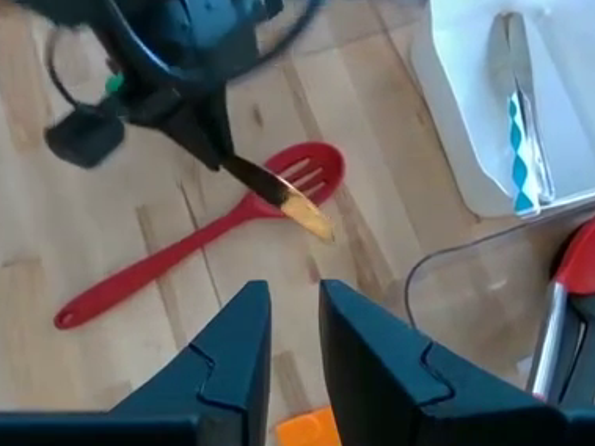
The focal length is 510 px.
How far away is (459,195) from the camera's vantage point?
45.6 centimetres

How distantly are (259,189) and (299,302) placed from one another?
105mm

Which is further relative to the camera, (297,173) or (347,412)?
(297,173)

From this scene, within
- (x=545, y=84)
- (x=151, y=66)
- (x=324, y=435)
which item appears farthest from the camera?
(x=545, y=84)

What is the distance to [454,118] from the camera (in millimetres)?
425

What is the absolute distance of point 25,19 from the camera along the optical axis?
45.7cm

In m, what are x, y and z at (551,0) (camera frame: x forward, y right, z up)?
(0.465, 0.221, 0.195)

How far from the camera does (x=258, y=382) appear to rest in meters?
0.070

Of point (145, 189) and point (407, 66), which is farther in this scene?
point (407, 66)

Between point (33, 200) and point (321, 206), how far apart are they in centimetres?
24.8

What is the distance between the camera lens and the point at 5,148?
43.1 cm

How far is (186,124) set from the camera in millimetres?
332

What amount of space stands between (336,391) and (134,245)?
1.179 feet

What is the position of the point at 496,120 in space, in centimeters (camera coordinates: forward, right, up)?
(46.1, 17.2, 9.0)

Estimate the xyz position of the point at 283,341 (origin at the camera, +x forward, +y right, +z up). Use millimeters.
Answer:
(418, -12, -96)

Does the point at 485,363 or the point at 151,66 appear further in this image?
the point at 485,363

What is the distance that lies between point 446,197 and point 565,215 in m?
0.102

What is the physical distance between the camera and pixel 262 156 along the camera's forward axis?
44.9 cm

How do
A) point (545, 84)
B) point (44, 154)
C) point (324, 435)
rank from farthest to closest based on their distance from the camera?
1. point (545, 84)
2. point (44, 154)
3. point (324, 435)

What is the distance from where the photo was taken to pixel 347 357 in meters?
0.087

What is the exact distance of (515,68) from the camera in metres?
0.453

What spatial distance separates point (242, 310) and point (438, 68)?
383 mm

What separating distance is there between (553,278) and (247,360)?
38.4 centimetres
